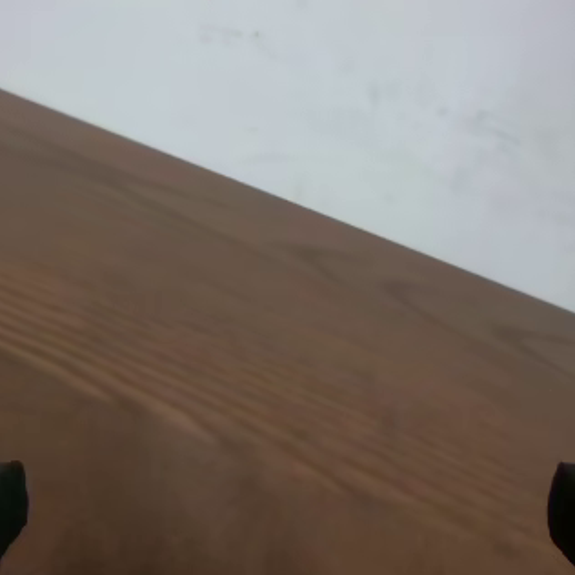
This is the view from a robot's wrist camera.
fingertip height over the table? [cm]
17.1
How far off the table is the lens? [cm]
24.6
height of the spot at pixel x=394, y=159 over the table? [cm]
8.1
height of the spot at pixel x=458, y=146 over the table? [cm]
11.6
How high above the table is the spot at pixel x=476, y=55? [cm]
19.7
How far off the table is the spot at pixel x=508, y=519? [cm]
0.0
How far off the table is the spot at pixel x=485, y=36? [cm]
21.3
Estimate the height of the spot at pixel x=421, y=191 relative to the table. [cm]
6.1
